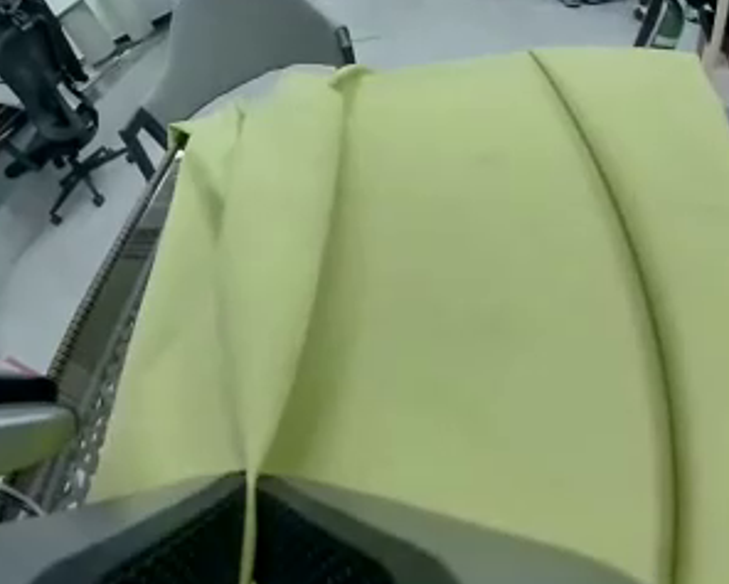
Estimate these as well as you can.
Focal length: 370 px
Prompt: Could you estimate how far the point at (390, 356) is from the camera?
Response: Its depth is about 21.9 centimetres.

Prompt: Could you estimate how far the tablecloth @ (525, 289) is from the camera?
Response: Its depth is about 22.6 centimetres.

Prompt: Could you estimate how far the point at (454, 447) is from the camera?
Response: Its depth is about 18.6 centimetres.

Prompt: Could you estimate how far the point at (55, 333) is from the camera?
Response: Its depth is about 120.0 centimetres.

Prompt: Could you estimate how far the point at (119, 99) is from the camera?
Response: Its depth is about 222.3 centimetres.

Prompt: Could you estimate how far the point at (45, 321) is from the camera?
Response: Its depth is about 125.5 centimetres.

